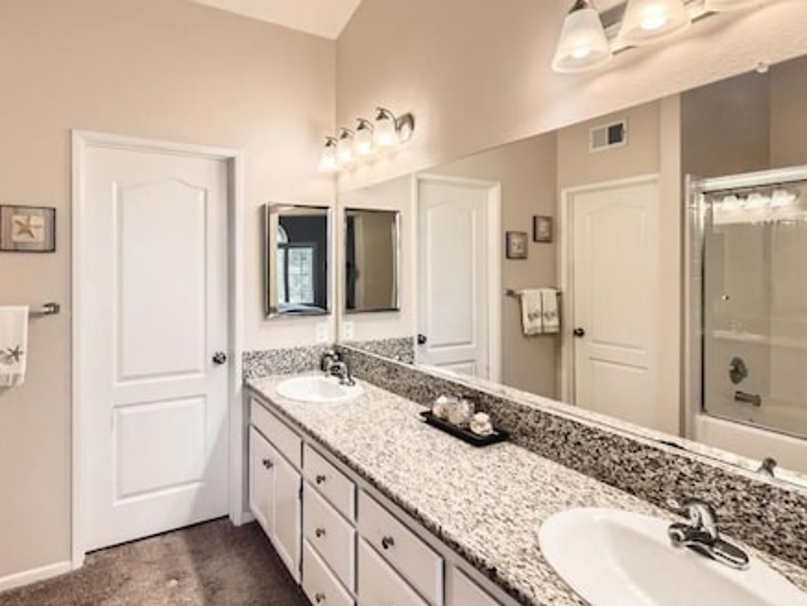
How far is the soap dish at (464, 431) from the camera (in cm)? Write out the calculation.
Edges: (420, 416), (508, 438)
Actual size ≈ 32.6 cm
Size in pixels = √((508 − 420)² + (438 − 416)²) = 91 px
Focal length ≈ 470 px
Depth = focal length × actual size / size in pixels = 470 × 32.6 / 91 = 168.4 cm
